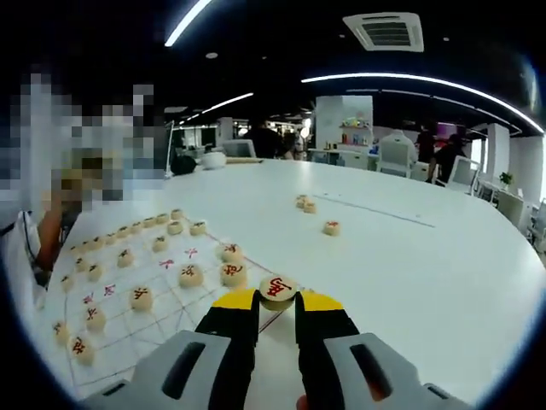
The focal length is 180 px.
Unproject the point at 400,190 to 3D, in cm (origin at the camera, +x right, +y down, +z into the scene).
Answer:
(41.0, -5.4, 49.2)

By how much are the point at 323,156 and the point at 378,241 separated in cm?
398.8

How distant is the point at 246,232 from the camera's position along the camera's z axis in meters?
0.27

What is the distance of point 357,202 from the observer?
15.12 inches

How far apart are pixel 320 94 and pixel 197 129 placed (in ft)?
12.90

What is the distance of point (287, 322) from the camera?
4.83 inches

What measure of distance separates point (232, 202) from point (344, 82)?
5.11m

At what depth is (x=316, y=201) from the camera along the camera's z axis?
397 millimetres

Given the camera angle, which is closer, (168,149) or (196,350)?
(196,350)

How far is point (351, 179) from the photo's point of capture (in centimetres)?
61.0

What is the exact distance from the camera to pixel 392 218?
299mm

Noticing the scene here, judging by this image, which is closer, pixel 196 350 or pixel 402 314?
pixel 196 350

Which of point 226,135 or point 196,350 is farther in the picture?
point 226,135

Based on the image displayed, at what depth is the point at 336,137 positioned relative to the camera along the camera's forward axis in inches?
174.76

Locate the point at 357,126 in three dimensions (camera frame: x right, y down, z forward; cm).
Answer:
(172.7, -170.8, 332.2)

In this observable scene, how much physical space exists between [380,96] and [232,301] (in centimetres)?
577.7

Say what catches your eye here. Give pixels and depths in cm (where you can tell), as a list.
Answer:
- red character [278, 287]: 11.7 cm
- board [127, 337]
- white table [409, 273]: 15.7 cm

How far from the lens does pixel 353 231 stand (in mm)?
260
